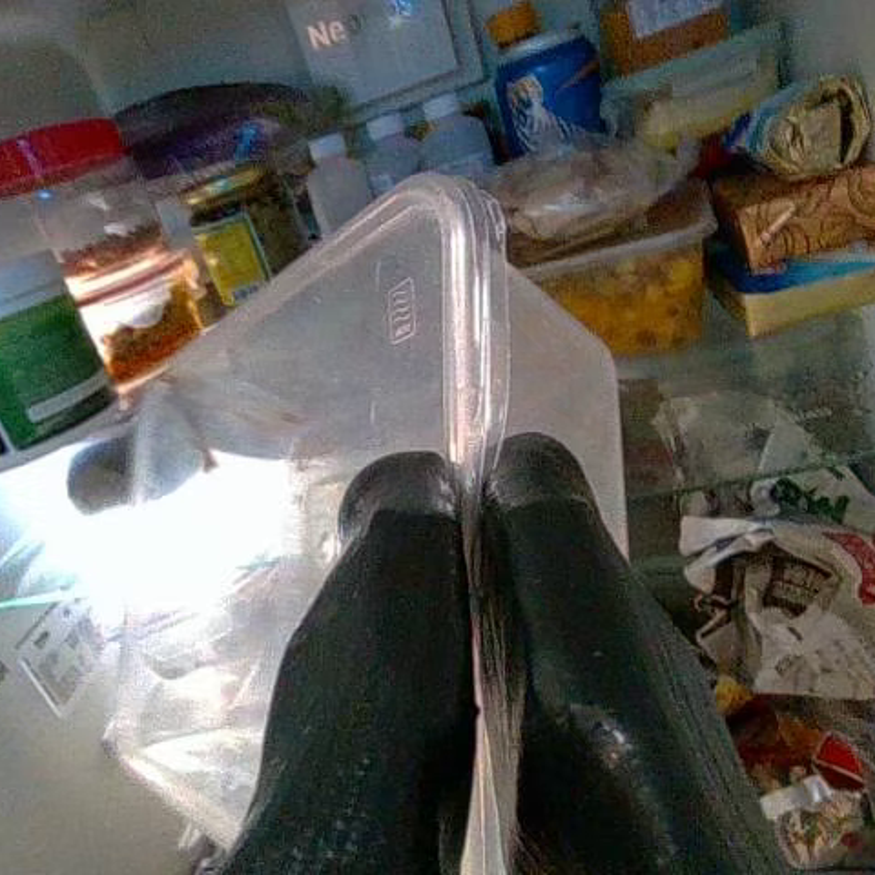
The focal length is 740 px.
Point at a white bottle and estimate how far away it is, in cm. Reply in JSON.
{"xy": [336, 186], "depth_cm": 49.6}
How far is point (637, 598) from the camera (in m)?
0.067
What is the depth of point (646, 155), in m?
0.382
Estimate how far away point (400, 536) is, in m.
0.073
